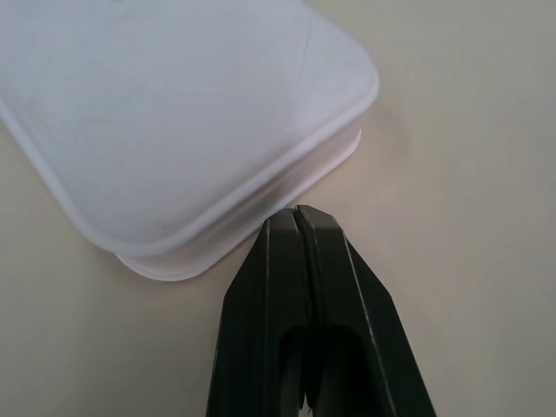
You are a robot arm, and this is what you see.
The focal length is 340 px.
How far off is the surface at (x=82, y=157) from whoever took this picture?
Its depth is about 3.3 in.
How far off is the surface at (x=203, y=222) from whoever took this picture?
Its depth is about 3.0 in.
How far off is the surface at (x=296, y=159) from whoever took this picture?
Its depth is about 3.3 in.
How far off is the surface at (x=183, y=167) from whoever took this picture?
Its depth is about 3.2 in.
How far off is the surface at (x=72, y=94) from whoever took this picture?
Its depth is about 3.7 in.
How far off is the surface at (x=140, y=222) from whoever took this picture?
Its depth is about 3.0 in.
